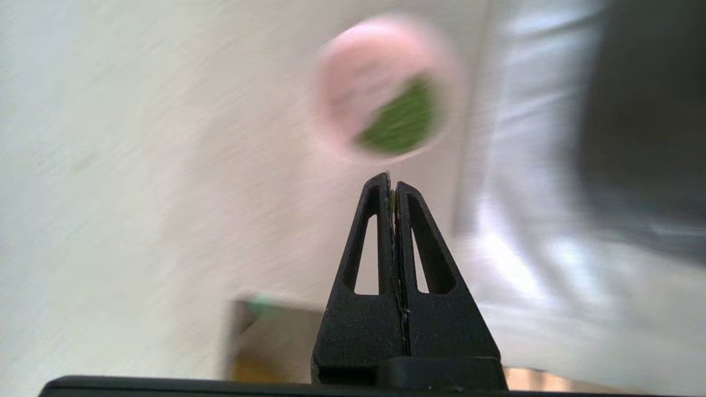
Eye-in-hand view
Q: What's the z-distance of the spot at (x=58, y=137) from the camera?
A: It's roughly 36.0 centimeters from the lens.
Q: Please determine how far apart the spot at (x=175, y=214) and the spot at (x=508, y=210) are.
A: Around 33.9 centimeters.
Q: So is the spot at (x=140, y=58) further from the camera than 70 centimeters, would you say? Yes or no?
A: no
